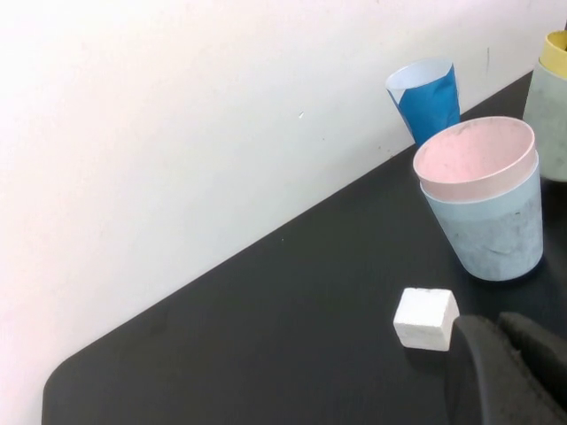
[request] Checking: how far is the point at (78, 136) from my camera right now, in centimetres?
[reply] I'd say 48.9 centimetres.
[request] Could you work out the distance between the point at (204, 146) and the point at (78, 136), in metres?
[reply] Looks like 0.117 metres.
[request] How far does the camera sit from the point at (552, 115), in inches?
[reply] The point at (552, 115) sits about 16.6 inches away.
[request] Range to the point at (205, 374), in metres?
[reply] 0.464 metres, roughly.
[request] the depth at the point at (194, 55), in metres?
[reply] That's 0.504 metres.
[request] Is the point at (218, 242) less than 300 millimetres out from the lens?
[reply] Nope.
